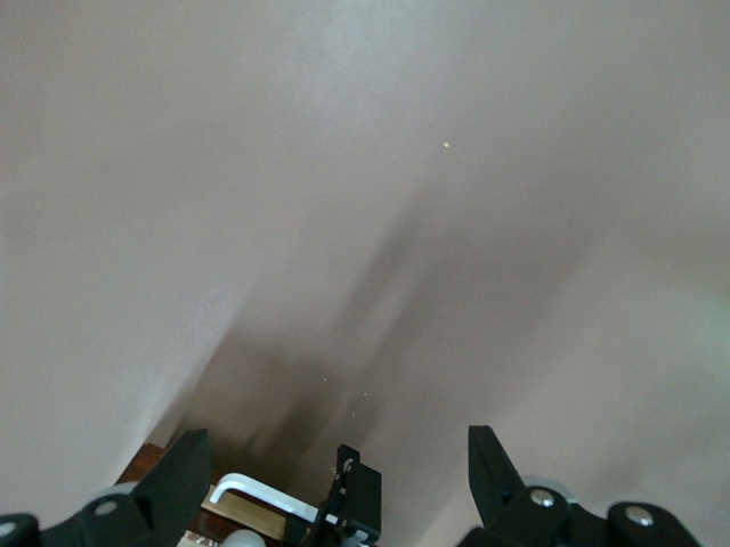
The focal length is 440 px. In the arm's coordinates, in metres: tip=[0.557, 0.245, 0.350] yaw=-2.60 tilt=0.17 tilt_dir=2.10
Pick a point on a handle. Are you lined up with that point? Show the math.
Handle: pixel (257, 491)
Where the gripper would land: (355, 242)
Gap right in the picture ≈ -0.088 m
Gap up in the picture ≈ -0.189 m
Picture right, in the arm's axes = (cos(yaw), sin(yaw)) = (cos(-2.60), sin(-2.60)) = (-0.857, -0.516)
Picture up, in the arm's axes = (-sin(yaw), cos(yaw)) = (0.516, -0.857)
Move = gap right × picture right + gap up × picture up = -0.088 × (-0.857, -0.516) + (-0.189) × (0.516, -0.857) = (-0.022, 0.207) m
Goal = tip + move = (0.557, 0.245) + (-0.022, 0.207) = (0.535, 0.452) m
Distance to move = √((-0.022)² + 0.207²) = 0.208 m
Lined up (within 0.02 m)? 0.208 ≥ 0.02, so no
